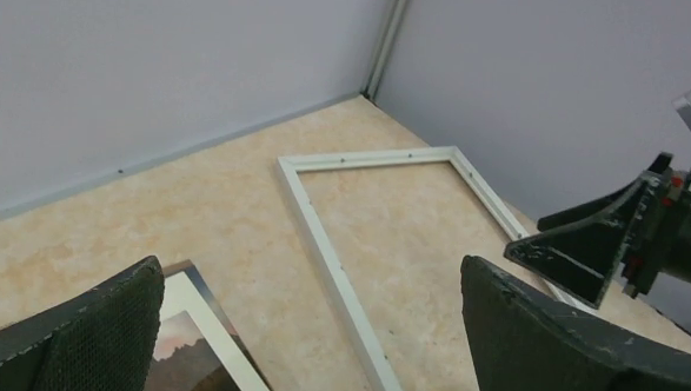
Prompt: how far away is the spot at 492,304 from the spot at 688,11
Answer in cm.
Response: 76.0 cm

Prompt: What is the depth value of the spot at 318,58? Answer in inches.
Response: 35.9 in

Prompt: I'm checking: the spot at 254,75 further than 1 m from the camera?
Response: No

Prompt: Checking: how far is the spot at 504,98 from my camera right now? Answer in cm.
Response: 90.7 cm

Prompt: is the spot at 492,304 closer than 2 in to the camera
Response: No

